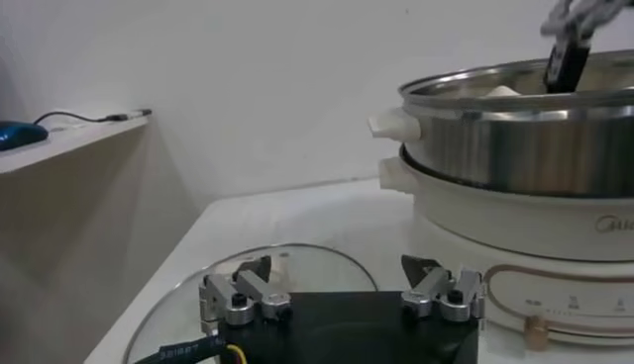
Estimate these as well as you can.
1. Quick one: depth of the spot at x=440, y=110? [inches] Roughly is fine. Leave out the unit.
11
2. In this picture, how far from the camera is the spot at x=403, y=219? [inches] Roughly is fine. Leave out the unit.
21
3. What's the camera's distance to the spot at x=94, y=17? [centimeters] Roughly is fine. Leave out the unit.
63
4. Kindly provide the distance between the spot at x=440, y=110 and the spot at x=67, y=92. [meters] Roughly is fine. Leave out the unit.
0.76
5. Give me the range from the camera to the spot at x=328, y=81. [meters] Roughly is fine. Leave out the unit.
0.65
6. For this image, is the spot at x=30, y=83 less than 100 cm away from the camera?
yes
